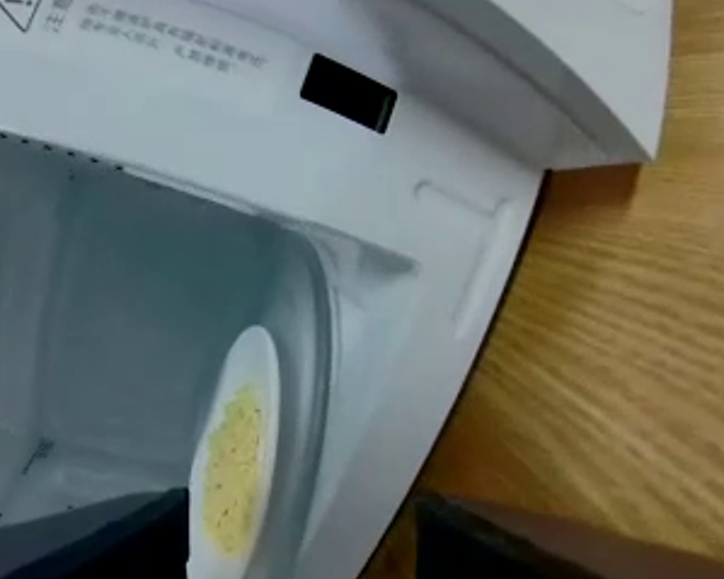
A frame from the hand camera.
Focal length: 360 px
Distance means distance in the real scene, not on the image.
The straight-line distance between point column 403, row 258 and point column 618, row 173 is 3 inches.
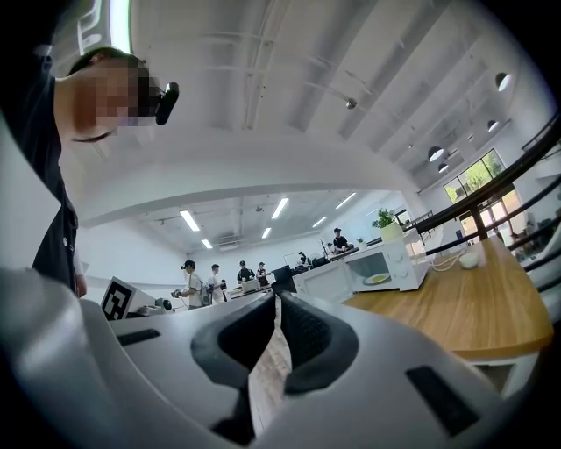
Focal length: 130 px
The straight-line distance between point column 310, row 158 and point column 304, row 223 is 122 inches.
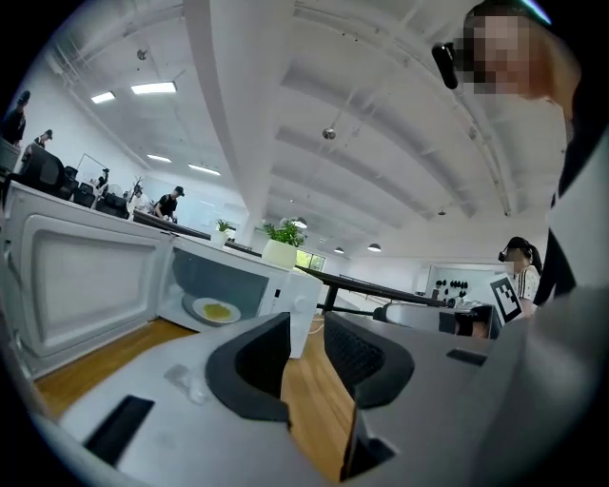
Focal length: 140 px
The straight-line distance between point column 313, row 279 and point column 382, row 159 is 140 inches.
